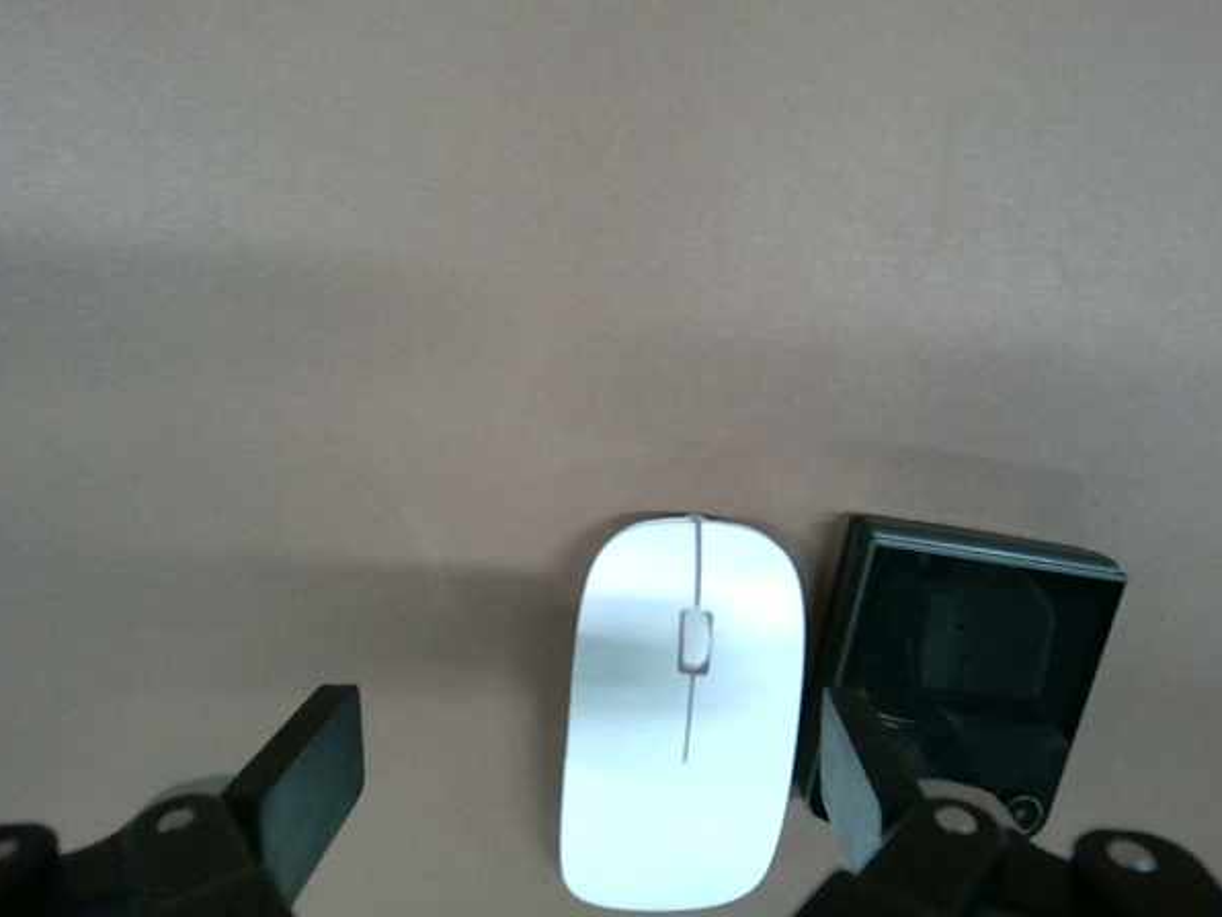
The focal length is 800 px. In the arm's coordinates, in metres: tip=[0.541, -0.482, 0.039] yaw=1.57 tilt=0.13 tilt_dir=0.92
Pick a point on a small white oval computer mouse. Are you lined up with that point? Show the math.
Small white oval computer mouse: pixel (683, 735)
Spot straight below the gripper: (588, 682)
Error right in the image ≈ 0.022 m
Error up in the image ≈ -0.014 m
Image right, in the arm's axes = (cos(yaw), sin(yaw)) = (cos(1.57), sin(1.57)) = (0.001, 1.000)
Image up, in the arm's axes = (-sin(yaw), cos(yaw)) = (-1.000, 0.001)
Move = error right * image right + error up * image up = 0.022 * (0.001, 1.000) + (-0.014) * (-1.000, 0.001) = (0.014, 0.022) m
Goal = tip + move = (0.541, -0.482) + (0.014, 0.022) = (0.555, -0.460) m
Distance to move = sqrt(0.014^2 + 0.022^2) = 0.026 m
Lined up (within 0.02 m)? 0.026 >= 0.02, so no
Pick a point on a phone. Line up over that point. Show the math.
Phone: pixel (972, 665)
Spot straight below the gripper: (588, 682)
Error right in the image ≈ 0.100 m
Error up in the image ≈ -0.007 m, ignoring height (the point only appears above the landing spot because of the viewpoint)
Image right, in the arm's axes = (cos(yaw), sin(yaw)) = (cos(1.57), sin(1.57)) = (0.001, 1.000)
Image up, in the arm's axes = (-sin(yaw), cos(yaw)) = (-1.000, 0.001)
Move = error right * image right + error up * image up = 0.100 * (0.001, 1.000) + (-0.007) * (-1.000, 0.001) = (0.007, 0.100) m
Goal = tip + move = (0.541, -0.482) + (0.007, 0.100) = (0.548, -0.382) m
Distance to move = sqrt(0.007^2 + 0.100^2) = 0.100 m
Lined up before moving (within 0.02 m)? 0.100 >= 0.02, so no
